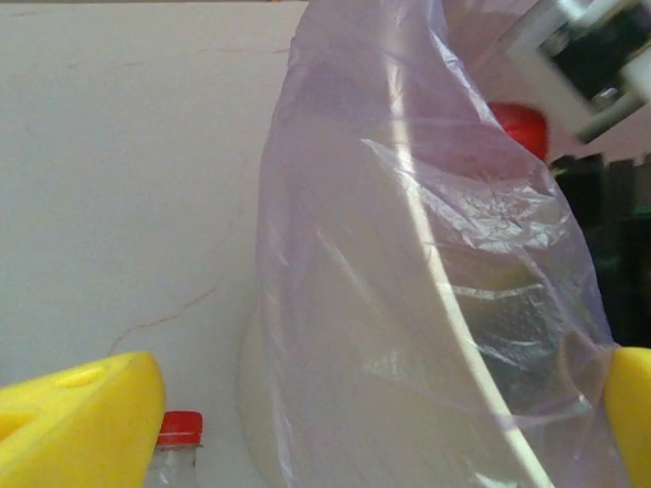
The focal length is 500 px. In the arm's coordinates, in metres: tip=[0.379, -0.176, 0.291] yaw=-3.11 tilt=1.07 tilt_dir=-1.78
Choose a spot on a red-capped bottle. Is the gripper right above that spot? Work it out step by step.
Red-capped bottle: at (178, 447)
Where the gripper would land: (382, 376)
Gap right in the image ≈ -0.022 m
Gap up in the image ≈ 0.009 m (measured in the arm's xy plane; from this camera angle, the point appears below the landing spot)
Image right, in the arm's axes = (cos(yaw), sin(yaw)) = (cos(-3.11), sin(-3.11)) = (-1.000, -0.032)
Image up, in the arm's axes = (-sin(yaw), cos(yaw)) = (0.032, -1.000)
Move = gap right · image right + gap up · image up = -0.022 · (-1.000, -0.032) + 0.009 · (0.032, -1.000) = (0.022, -0.008) m
Target = tip + move = (0.379, -0.176) + (0.022, -0.008) = (0.401, -0.184) m
Length of the move = √(0.022² + (-0.008)²) = 0.023 m
Lined up (within 0.02 m)? 0.023 ≥ 0.02, so no
